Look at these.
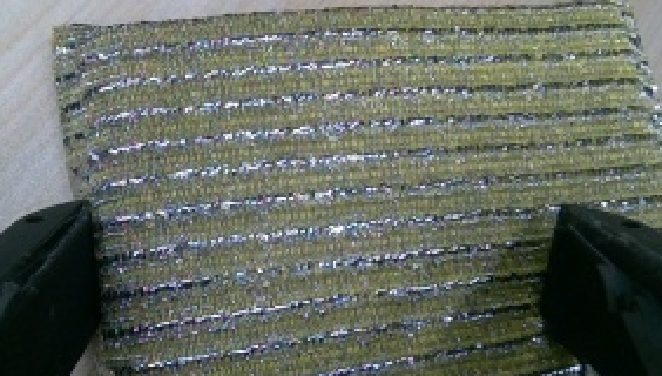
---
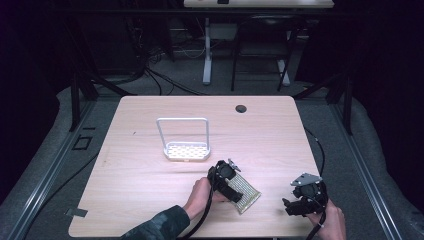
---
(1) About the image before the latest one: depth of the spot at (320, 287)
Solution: 0.089m
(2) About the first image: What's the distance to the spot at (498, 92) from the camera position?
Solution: 0.119m
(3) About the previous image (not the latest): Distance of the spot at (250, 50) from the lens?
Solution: 0.100m
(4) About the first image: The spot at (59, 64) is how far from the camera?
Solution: 0.102m
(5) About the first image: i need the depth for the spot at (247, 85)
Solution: 0.095m
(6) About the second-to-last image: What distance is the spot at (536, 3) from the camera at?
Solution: 0.132m
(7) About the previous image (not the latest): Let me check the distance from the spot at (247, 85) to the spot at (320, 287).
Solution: 0.040m
